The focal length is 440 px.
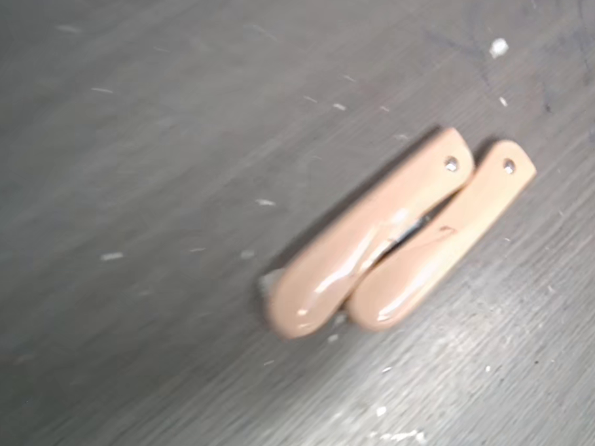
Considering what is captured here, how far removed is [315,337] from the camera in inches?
6.52

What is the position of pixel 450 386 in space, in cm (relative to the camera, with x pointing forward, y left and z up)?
(16.9, -6.2, -6.4)

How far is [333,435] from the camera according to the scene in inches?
6.42

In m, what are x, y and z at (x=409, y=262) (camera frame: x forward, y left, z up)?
(0.166, -0.044, -0.014)

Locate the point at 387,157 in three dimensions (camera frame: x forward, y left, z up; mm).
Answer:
(174, -37, 25)

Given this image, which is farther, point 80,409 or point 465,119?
point 465,119

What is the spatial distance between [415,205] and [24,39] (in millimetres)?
133

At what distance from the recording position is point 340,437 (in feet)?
0.536

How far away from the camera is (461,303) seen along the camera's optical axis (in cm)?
17.2

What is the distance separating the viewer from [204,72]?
0.554ft

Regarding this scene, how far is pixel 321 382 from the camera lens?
0.538 ft

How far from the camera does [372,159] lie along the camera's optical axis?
0.174m

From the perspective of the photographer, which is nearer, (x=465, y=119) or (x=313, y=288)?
(x=313, y=288)

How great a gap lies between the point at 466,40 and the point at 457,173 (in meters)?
0.057

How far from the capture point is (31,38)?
0.164m

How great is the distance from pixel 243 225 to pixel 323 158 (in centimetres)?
3.7

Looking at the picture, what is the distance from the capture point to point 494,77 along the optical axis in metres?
0.183

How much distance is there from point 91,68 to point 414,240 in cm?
11.9

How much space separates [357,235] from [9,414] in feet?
0.377
